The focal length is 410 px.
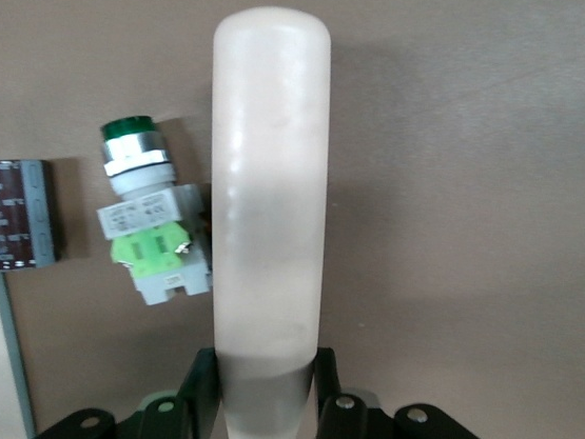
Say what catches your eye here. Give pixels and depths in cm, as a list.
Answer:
- flat dark chip (15, 215): 19.5 cm
- beige brush (270, 178): 11.9 cm

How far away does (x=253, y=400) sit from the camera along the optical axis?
0.136m

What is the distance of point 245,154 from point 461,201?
0.355 ft

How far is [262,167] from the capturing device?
0.390 feet

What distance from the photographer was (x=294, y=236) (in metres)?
0.124

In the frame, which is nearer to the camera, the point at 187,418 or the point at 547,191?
the point at 187,418

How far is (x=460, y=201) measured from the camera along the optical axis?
0.591ft

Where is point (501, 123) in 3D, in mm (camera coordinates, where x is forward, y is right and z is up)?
(173, 89, 41)

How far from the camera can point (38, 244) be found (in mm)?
202

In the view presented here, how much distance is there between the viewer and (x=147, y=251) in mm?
180

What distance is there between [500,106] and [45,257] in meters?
0.226

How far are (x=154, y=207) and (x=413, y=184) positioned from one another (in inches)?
4.50

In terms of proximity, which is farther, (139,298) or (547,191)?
(139,298)

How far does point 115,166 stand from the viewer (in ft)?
0.588

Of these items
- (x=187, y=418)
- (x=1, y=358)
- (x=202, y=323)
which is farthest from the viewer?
(x=1, y=358)

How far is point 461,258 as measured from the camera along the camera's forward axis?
184mm

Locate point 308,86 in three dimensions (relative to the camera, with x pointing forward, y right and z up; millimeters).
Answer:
(118, 5, 38)

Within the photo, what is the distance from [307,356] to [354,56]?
5.00 inches
